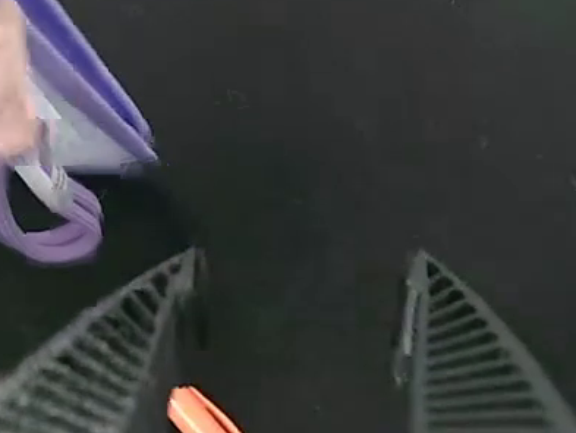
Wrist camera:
By my estimate, point (214, 16) is 393 mm from the camera.
Depth comparison of point (257, 294) and point (213, 0): the farther is point (213, 0).
From where the picture was taken, point (452, 232) is about 330 mm away.
The segment joining point (499, 281) and point (113, 187) has a length of 191 mm.
By my estimate, point (113, 187) is 325 mm from the camera.
